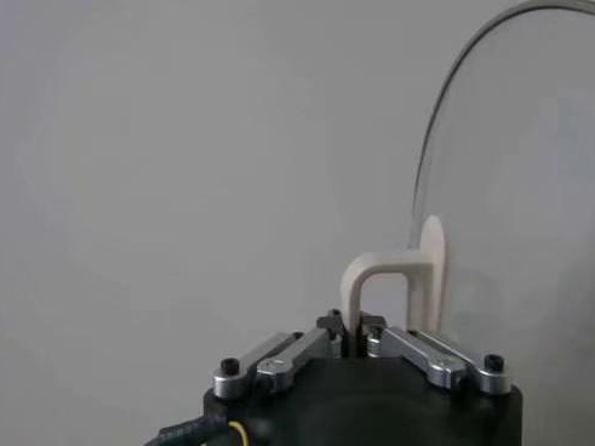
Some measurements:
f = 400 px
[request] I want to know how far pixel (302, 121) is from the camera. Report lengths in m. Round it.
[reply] Around 0.57 m
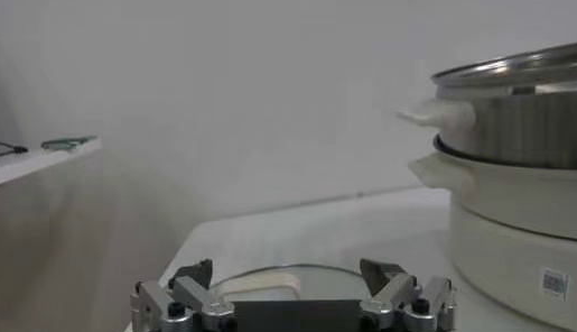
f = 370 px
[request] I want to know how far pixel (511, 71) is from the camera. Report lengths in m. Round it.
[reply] Around 0.30 m
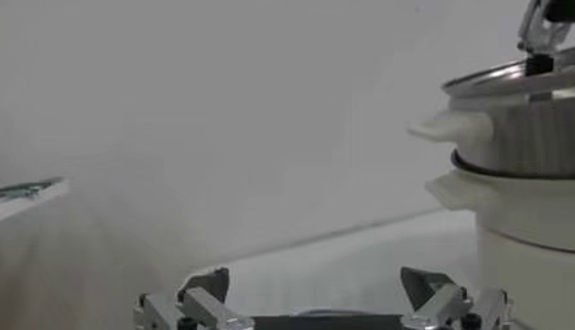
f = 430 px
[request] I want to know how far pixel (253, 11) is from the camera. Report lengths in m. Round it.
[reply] Around 0.67 m
